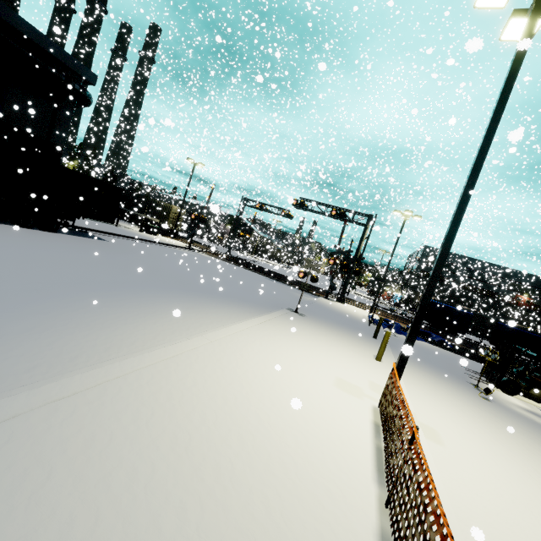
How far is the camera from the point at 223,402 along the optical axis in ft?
14.5

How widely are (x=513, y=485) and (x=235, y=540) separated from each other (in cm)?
587

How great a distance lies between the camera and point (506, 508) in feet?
14.5

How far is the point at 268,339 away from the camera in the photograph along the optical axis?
8344 millimetres

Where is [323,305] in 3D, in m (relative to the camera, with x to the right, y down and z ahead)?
(3.93, 2.61, 20.11)

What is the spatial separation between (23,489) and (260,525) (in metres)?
2.13

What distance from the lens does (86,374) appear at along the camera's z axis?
3.91m

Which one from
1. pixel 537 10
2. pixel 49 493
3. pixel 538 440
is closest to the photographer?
pixel 49 493

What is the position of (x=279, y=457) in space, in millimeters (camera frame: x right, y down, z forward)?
(119, 2520, 3641)

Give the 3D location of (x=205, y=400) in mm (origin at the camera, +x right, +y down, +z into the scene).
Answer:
(-1037, 2082, 4340)

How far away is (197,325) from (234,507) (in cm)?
589

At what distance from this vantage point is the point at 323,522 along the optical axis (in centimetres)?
292

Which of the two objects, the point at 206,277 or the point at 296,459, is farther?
the point at 206,277

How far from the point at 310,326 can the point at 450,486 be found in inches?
300

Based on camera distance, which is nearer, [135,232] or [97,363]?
[97,363]

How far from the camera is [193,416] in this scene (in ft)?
12.7

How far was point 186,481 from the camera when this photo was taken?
2865 millimetres

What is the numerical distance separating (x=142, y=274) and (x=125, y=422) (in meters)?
9.92

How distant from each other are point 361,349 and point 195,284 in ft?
27.8

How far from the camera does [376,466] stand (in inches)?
163

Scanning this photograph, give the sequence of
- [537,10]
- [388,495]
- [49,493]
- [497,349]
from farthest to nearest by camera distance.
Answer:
[497,349], [537,10], [388,495], [49,493]

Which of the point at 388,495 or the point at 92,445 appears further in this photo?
the point at 388,495

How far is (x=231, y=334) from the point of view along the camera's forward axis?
764 cm
